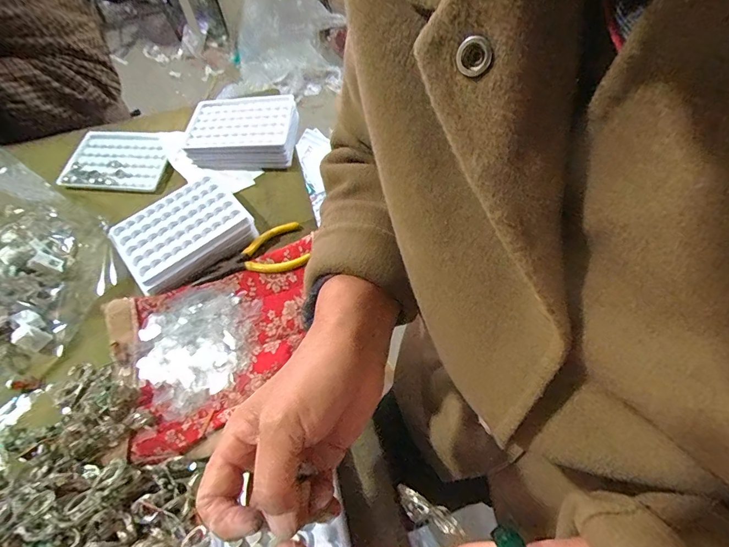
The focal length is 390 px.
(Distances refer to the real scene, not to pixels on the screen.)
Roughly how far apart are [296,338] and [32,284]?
0.913ft

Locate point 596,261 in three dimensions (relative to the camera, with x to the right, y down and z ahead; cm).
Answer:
(9.2, -0.5, 15.3)

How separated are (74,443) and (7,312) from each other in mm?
161

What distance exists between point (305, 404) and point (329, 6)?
72.52 inches

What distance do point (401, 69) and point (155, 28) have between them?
8.027 ft

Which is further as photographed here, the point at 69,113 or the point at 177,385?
the point at 69,113

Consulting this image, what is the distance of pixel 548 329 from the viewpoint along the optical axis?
19.2 centimetres

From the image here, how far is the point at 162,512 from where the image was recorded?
0.952 feet

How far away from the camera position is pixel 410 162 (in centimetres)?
19.1

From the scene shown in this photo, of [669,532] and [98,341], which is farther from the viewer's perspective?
[98,341]

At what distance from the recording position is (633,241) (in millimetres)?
133

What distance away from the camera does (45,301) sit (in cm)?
39.2

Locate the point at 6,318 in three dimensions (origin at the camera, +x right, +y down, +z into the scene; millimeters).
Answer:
(-346, 44, 372)

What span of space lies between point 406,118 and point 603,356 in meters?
0.139

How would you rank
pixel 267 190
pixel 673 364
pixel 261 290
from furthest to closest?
pixel 267 190 > pixel 261 290 > pixel 673 364

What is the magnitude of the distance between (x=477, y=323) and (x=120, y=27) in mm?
2245

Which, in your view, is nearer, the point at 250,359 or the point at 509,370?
the point at 509,370

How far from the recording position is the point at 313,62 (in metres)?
1.614

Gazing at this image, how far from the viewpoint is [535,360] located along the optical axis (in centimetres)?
19.7

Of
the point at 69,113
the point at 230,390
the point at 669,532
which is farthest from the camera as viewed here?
the point at 69,113

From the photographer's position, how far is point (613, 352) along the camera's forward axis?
0.525ft

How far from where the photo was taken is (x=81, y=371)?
0.361 m

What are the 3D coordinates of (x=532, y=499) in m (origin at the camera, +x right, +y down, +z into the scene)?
(0.143, 0.193, 0.328)
